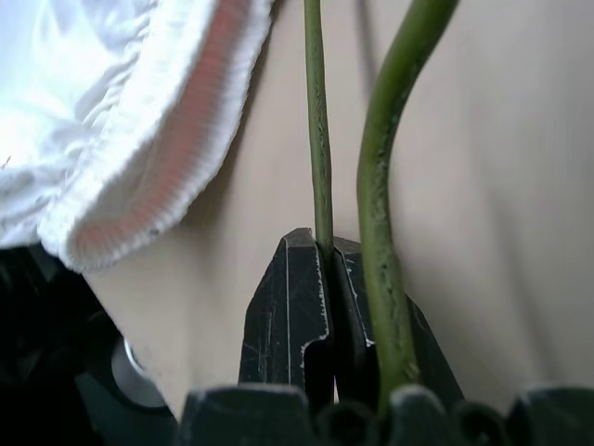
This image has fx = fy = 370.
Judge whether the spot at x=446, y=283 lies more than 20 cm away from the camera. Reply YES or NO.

NO.

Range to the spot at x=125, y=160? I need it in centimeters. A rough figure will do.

11 cm.

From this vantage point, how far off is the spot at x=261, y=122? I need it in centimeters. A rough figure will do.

12 cm.

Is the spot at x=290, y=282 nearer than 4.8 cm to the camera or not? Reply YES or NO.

NO.

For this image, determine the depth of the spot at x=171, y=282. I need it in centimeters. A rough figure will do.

14 cm.

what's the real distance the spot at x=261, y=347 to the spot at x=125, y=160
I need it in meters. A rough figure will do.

0.08 m.

